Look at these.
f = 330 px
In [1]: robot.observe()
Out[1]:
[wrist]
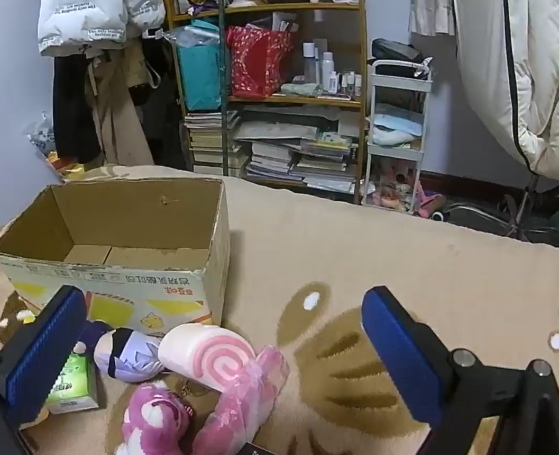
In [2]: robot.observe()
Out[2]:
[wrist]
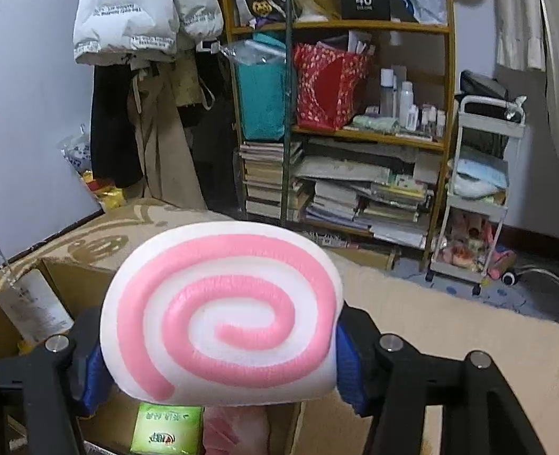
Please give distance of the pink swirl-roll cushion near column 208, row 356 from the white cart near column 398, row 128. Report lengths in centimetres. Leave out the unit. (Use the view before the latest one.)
97.2
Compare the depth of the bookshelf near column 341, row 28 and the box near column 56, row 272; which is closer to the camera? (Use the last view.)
box
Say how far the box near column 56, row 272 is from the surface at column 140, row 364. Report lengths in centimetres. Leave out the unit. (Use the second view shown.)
24.2
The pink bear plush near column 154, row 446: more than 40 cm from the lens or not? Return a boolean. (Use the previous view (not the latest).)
false
